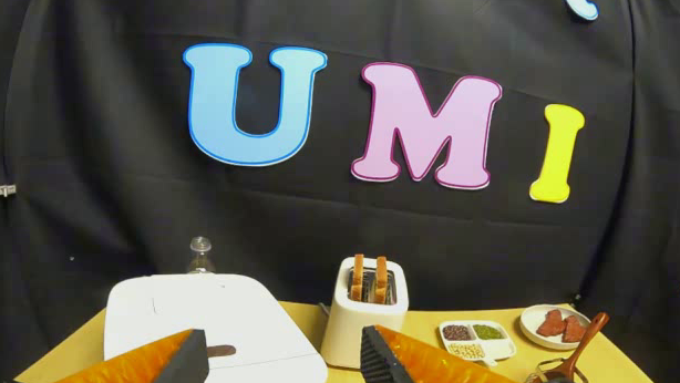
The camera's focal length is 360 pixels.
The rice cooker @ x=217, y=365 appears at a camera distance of 294 millimeters.
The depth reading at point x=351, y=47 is 741 millimeters.
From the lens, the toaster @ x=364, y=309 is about 509 millimeters away.
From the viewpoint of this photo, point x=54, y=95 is 635 millimeters away.
